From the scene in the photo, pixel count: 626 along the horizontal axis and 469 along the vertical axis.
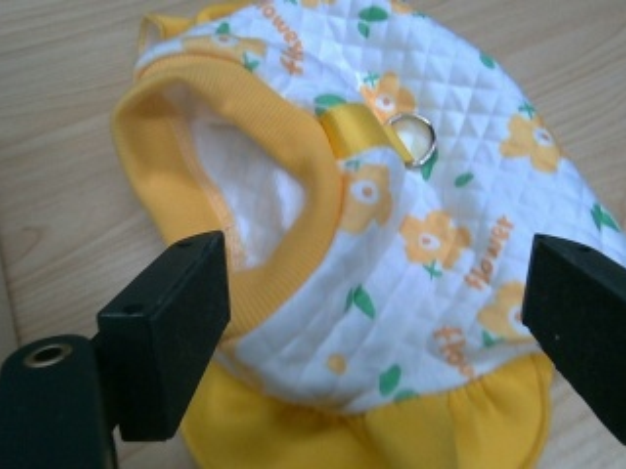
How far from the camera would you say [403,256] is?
15.6cm

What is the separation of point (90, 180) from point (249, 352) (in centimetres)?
11.7

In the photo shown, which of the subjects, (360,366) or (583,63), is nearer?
(360,366)

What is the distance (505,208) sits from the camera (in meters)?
0.15

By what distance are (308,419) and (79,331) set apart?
0.296 ft

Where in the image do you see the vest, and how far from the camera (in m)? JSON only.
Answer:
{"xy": [411, 196], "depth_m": 0.172}

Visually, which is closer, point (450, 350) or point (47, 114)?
point (450, 350)

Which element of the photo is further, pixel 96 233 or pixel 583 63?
pixel 583 63

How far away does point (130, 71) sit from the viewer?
0.713 ft

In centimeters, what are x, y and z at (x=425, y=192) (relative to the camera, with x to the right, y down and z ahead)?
(4.8, -1.8, 17.7)

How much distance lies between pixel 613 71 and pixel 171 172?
236mm

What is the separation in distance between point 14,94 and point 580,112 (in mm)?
279

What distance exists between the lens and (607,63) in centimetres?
22.5

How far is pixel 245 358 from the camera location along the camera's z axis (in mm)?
122

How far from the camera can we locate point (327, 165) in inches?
5.76

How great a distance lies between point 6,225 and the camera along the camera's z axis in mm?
179

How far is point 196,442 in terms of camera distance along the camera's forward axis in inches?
5.15

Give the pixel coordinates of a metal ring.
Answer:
(413,137)

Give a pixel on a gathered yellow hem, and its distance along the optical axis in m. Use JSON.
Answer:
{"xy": [362, 430], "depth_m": 0.125}

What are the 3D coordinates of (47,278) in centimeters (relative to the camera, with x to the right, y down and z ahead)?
(-10.2, 1.7, 16.8)
